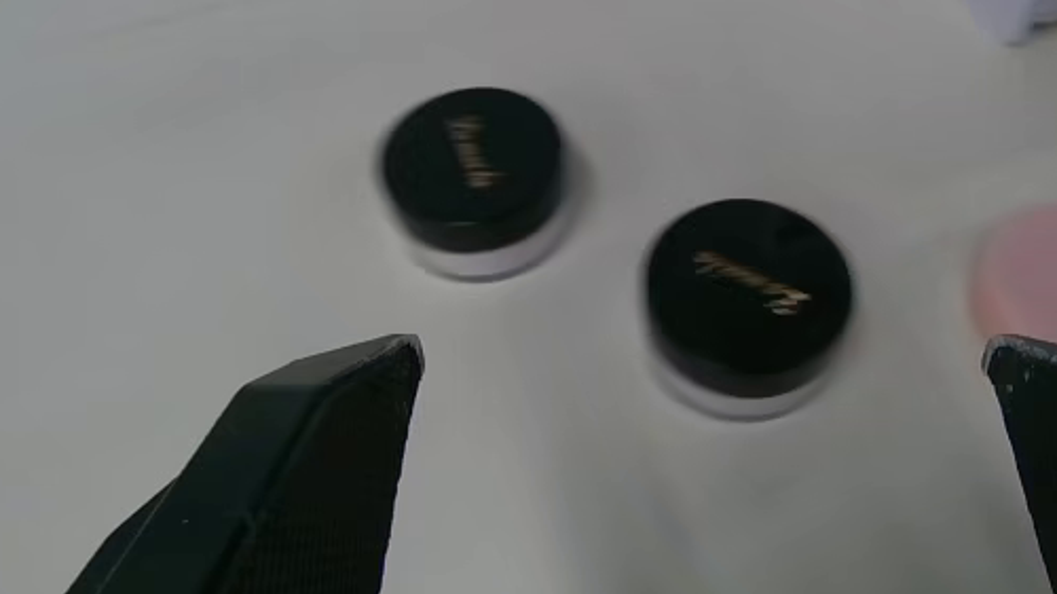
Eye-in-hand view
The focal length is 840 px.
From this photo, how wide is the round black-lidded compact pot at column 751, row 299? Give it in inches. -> 1.9 in.
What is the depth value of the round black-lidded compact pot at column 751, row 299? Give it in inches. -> 7.7 in.
